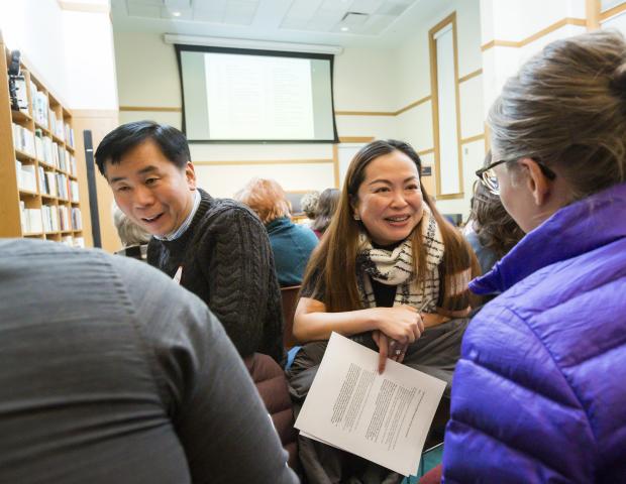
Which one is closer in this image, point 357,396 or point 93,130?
point 357,396

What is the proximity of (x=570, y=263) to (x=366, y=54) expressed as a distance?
9459 millimetres

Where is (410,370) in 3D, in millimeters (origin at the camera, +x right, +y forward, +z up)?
(245, 1104, -324)

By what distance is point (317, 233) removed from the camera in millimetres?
3217

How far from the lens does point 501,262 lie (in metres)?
0.73

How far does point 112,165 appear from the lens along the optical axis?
129cm

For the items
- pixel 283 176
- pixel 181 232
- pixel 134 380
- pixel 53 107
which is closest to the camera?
pixel 134 380

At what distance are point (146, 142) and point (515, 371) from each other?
1146mm

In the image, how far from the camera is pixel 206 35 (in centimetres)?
792

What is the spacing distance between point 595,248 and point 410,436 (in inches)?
26.3

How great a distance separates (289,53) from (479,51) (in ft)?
11.5

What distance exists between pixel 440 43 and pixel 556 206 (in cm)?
832

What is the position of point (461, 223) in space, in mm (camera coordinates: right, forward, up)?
(2232, 6570, 280)

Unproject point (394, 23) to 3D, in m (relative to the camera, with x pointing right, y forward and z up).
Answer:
(1.50, 8.11, 4.04)

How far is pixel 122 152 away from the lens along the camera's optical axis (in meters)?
1.27

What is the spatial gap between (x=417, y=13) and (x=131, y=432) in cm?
874

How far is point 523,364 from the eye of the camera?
1.76ft

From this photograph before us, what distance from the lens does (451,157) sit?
782 cm

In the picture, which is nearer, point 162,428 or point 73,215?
point 162,428

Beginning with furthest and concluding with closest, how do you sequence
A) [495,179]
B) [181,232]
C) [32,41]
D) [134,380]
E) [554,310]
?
[32,41] → [181,232] → [495,179] → [554,310] → [134,380]

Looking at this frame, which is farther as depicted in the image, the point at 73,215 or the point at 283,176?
the point at 283,176

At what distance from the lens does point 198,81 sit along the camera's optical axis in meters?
7.96

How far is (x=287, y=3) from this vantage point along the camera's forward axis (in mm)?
7020
